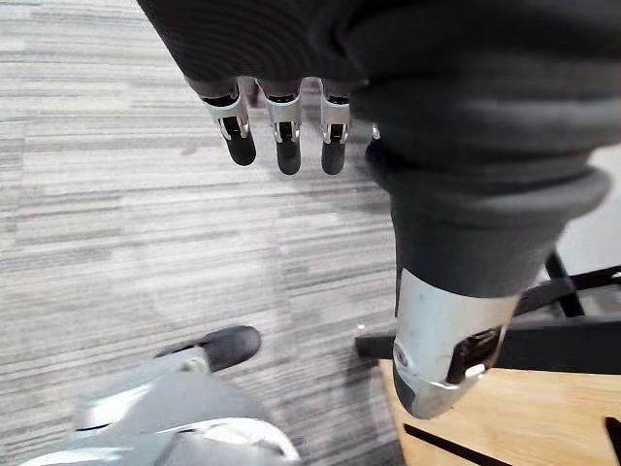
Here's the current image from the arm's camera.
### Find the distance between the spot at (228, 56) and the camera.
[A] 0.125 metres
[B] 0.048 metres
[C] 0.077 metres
C

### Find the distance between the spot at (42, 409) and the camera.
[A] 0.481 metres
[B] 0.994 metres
A

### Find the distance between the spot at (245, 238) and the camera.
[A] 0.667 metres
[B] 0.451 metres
A

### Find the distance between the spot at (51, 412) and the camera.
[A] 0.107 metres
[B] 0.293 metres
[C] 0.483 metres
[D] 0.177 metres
C

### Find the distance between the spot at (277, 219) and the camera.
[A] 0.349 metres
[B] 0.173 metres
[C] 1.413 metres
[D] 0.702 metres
D

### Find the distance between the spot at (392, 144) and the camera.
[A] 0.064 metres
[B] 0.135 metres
A

